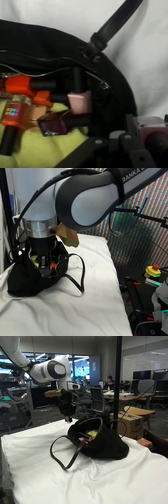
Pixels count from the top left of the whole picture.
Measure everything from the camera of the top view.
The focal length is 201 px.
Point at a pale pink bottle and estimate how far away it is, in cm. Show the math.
Location: (80, 102)
Endpoints: (77, 67), (80, 113)
Size in the image = √((80 − 77)² + (113 − 67)²) = 46 px
True size ≈ 6.1 cm
Depth = focal length × true size / size in the image = 201 × 6.1 / 46 = 26.7 cm
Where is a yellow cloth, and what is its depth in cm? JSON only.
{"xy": [38, 153], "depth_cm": 27.0}
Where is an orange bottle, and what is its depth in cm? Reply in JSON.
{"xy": [18, 84], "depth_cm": 26.2}
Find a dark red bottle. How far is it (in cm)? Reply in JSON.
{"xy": [53, 124], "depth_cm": 25.8}
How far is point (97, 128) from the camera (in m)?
0.290
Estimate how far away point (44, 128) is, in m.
0.265
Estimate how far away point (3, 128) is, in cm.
29.3
